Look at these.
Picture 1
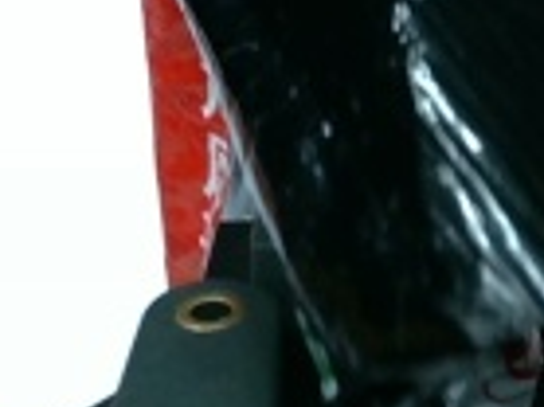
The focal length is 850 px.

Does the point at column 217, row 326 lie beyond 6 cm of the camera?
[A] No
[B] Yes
[B] Yes
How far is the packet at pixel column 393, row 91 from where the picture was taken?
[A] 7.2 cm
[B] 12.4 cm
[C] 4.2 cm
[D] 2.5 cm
[A] 7.2 cm
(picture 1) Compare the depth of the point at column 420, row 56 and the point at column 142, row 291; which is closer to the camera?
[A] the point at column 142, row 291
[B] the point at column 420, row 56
[B] the point at column 420, row 56
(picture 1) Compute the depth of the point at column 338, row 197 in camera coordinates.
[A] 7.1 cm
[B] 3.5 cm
[A] 7.1 cm
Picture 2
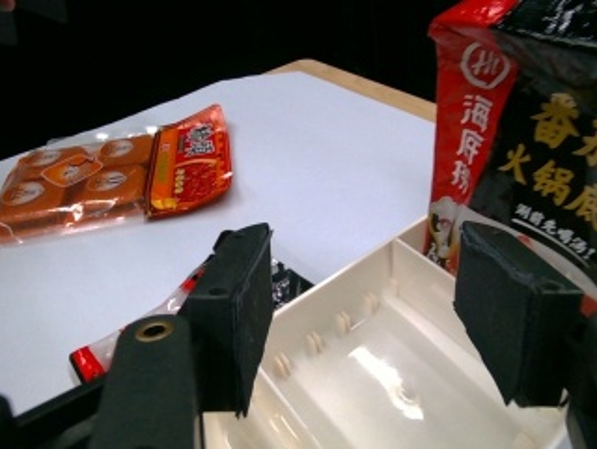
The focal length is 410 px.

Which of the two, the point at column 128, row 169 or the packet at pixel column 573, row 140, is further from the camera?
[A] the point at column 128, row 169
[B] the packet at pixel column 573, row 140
[A] the point at column 128, row 169
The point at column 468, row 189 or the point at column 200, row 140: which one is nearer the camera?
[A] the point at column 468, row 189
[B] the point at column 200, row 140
[A] the point at column 468, row 189
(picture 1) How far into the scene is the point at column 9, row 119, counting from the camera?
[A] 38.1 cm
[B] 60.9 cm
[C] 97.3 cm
[A] 38.1 cm
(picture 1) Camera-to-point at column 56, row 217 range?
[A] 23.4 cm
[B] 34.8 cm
[B] 34.8 cm
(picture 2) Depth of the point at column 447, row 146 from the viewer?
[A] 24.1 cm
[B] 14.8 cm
[A] 24.1 cm
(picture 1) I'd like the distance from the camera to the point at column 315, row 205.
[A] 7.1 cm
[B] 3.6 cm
[A] 7.1 cm
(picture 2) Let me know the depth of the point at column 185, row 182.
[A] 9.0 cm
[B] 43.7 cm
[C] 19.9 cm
[B] 43.7 cm
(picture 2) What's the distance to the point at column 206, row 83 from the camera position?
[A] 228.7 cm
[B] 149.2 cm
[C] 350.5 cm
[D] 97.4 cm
[B] 149.2 cm
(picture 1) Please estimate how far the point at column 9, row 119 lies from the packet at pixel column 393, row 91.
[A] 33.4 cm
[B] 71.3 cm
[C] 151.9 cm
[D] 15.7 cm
[A] 33.4 cm
